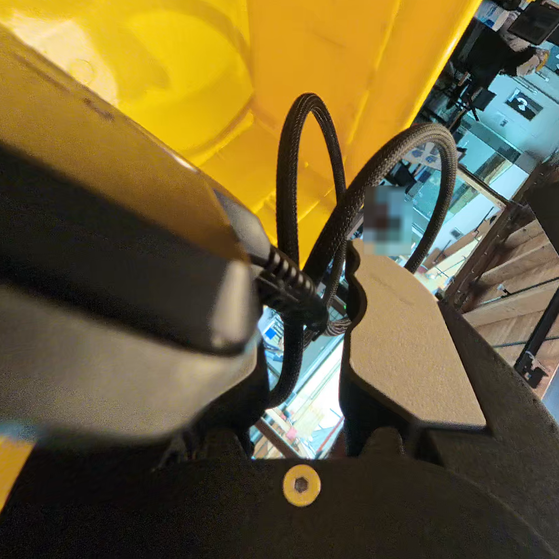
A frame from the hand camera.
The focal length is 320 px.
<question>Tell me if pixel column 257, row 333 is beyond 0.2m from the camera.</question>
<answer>no</answer>
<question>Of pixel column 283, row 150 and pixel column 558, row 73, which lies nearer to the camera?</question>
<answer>pixel column 283, row 150</answer>
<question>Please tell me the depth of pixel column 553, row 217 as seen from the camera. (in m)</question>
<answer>0.275</answer>
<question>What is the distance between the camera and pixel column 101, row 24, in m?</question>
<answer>0.123</answer>
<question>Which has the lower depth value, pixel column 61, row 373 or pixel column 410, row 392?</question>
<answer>pixel column 61, row 373</answer>
